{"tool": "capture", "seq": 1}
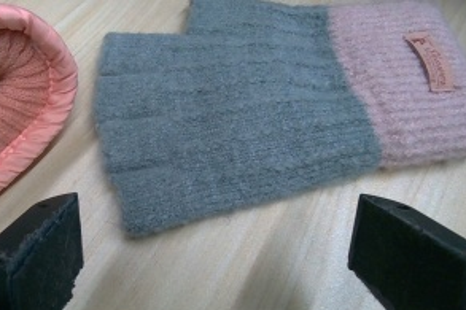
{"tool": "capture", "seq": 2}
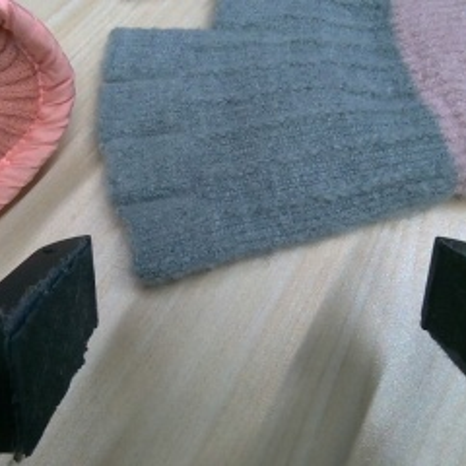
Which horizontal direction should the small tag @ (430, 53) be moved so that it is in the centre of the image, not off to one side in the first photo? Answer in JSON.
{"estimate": "left"}

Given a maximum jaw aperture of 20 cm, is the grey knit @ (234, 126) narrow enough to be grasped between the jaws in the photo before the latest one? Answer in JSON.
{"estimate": true}

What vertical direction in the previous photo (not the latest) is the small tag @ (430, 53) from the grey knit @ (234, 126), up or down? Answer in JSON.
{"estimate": "up"}

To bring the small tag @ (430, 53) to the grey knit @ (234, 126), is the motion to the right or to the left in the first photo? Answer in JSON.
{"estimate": "left"}

